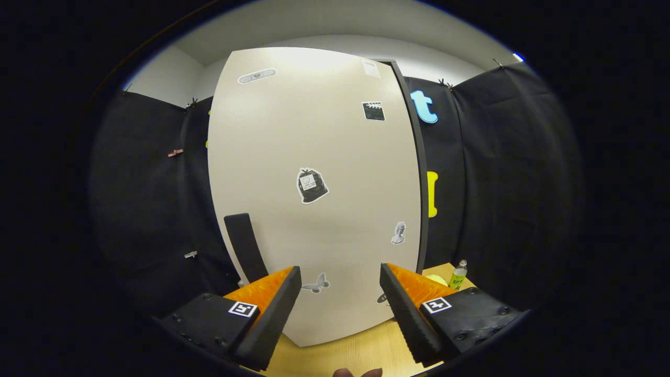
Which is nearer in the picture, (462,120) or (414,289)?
(414,289)

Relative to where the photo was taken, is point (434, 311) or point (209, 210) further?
point (209, 210)

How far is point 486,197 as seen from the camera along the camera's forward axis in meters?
0.80

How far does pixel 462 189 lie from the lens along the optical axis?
970mm

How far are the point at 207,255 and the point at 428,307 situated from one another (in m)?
1.18

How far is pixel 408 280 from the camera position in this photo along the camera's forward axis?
0.11 metres

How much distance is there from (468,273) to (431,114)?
132.1 cm

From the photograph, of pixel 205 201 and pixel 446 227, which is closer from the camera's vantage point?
pixel 205 201

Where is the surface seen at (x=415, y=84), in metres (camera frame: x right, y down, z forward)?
(0.541, -0.902, 0.874)

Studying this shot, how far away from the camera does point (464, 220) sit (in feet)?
3.23

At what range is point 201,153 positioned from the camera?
0.75m

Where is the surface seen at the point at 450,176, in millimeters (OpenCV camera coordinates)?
(730, -141, 955)

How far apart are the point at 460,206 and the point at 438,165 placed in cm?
37.9

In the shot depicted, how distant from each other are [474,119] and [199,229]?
76.49 inches

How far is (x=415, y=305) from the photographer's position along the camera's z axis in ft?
0.24

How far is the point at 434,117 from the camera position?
88.9cm

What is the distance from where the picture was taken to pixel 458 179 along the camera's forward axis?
0.96m
